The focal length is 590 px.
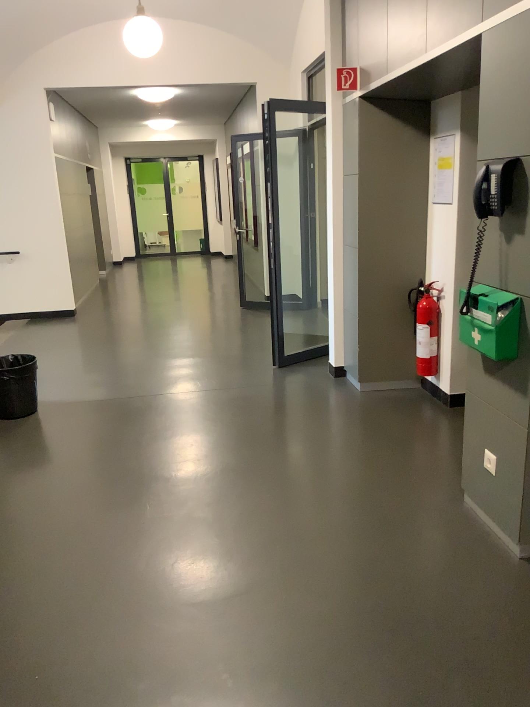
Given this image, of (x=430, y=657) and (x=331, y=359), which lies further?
(x=331, y=359)

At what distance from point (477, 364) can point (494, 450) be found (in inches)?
14.5

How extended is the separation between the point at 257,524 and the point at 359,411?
5.20ft

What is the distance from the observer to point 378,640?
79.4 inches

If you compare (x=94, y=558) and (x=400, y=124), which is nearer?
(x=94, y=558)

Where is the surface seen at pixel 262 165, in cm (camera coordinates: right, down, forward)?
(-1, -148, 482)

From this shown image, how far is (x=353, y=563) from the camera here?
244cm

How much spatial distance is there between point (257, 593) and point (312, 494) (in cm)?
80

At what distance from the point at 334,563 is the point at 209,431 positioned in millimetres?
1581

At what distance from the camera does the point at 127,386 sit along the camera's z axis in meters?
4.77

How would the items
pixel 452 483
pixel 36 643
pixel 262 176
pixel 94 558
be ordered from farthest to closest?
1. pixel 262 176
2. pixel 452 483
3. pixel 94 558
4. pixel 36 643

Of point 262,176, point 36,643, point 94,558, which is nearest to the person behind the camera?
point 36,643

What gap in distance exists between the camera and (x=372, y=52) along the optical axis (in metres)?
3.54

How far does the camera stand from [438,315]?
4113 mm

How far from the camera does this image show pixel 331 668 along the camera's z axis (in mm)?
1914

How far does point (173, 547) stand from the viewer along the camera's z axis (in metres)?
2.59

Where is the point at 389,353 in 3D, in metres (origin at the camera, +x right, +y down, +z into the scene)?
(0.94, 0.06, 4.41)

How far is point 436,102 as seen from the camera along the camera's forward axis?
3830mm

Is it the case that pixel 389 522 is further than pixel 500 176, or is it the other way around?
pixel 389 522

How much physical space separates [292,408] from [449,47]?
2.47 metres

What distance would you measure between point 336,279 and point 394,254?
50 centimetres

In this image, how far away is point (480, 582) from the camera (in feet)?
7.51

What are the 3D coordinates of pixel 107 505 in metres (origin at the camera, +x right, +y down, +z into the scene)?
(-0.79, 0.81, 2.97)
